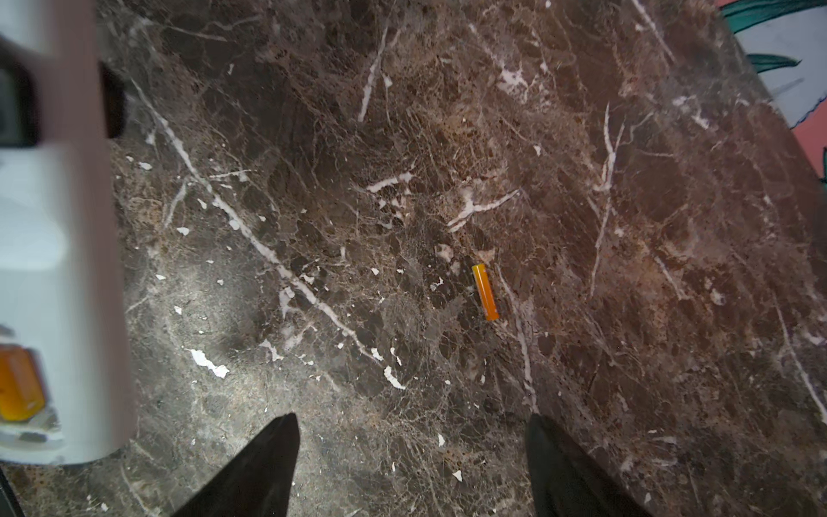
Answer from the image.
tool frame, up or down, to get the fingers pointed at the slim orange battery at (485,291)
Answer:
Down.
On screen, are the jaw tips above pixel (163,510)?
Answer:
Yes.
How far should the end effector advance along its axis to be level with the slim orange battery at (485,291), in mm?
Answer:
~137 millimetres.
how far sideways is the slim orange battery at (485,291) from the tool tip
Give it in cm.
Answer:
Right by 6.3 centimetres.
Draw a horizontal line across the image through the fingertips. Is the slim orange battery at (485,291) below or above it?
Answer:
Above.
